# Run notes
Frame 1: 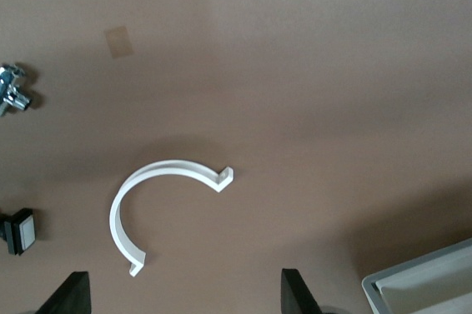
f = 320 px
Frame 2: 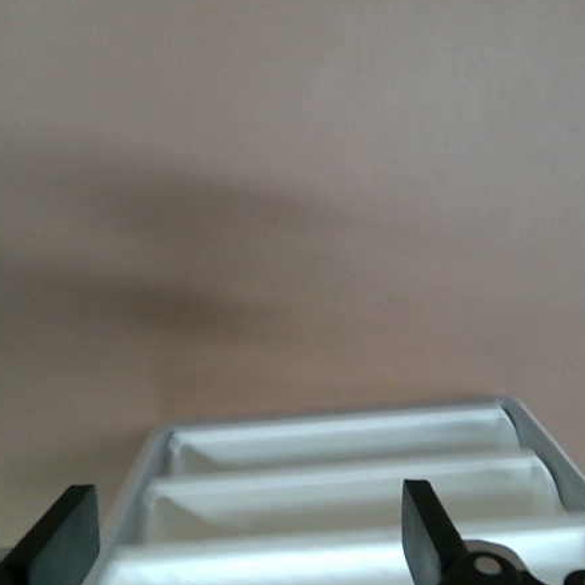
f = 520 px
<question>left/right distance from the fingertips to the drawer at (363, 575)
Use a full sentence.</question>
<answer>The side offset from the fingertips to the drawer at (363, 575) works out to 49 millimeters to the right.</answer>
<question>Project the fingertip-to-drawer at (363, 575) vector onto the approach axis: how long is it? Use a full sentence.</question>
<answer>The approach depth from the fingertips to the drawer at (363, 575) is about 88 millimeters.</answer>
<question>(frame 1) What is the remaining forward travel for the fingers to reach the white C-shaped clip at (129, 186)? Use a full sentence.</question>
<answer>Only counting the approach direction, the white C-shaped clip at (129, 186) is forward of the fingertip plane by 220 millimeters.</answer>
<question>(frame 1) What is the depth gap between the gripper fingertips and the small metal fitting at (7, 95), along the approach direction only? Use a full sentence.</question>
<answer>In the gripper's forward direction, the gap from the tips to the small metal fitting at (7, 95) measures 185 millimeters.</answer>
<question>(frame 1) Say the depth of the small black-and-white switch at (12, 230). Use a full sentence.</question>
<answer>The small black-and-white switch at (12, 230) is at a depth of 389 millimeters.</answer>
